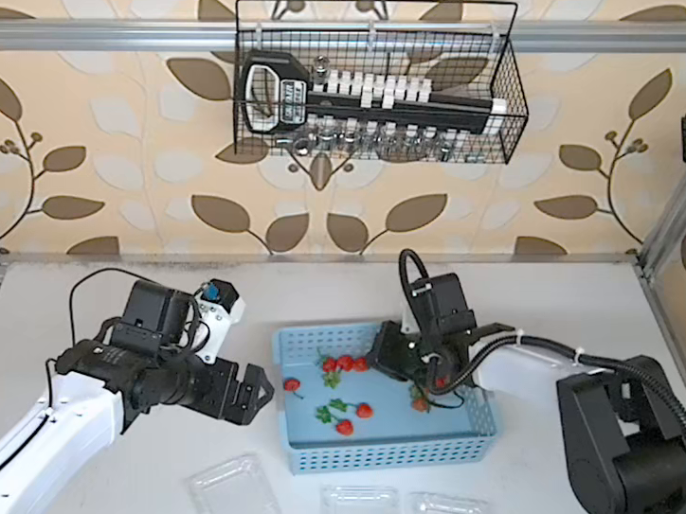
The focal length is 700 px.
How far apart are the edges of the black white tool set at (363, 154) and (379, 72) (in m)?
0.11
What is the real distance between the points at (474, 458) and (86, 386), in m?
0.59
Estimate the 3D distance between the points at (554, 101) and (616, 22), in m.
0.14
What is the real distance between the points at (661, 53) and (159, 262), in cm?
83.7
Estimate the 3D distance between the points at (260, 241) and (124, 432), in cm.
69.5
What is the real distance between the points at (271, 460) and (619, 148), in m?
0.73
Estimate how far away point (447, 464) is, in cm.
96.7
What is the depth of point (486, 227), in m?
1.23
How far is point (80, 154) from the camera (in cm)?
111.0
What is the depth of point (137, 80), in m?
1.01
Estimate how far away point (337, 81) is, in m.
0.83
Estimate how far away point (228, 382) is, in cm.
75.4
